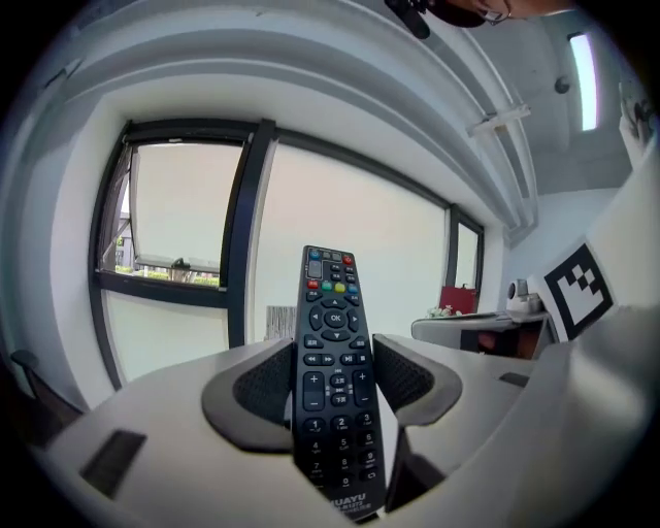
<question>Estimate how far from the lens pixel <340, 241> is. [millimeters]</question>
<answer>around 874 mm</answer>
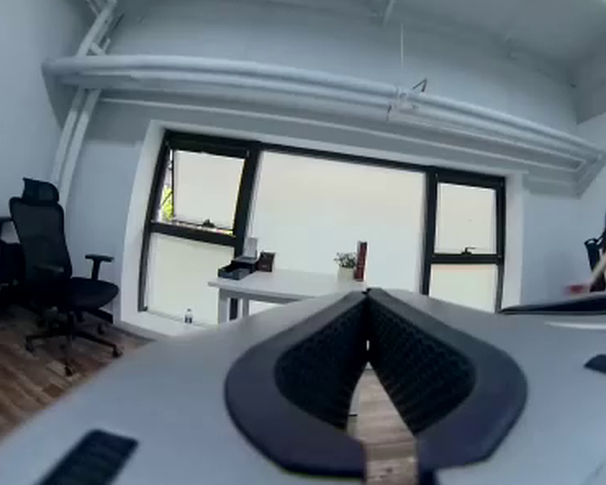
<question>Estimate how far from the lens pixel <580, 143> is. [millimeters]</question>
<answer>around 1229 mm</answer>
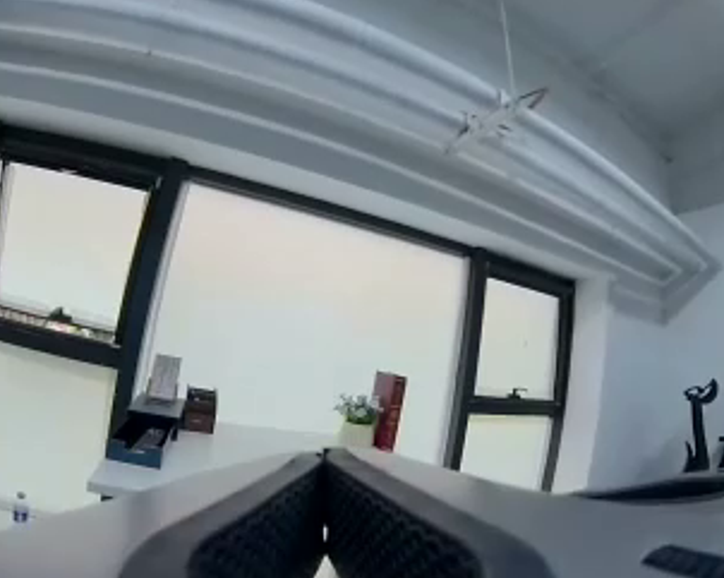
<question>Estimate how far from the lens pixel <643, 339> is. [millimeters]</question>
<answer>around 2401 mm</answer>
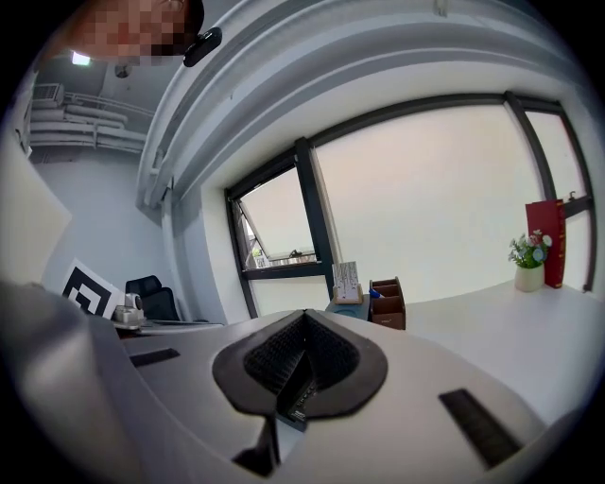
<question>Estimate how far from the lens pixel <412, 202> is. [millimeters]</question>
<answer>around 673 mm</answer>
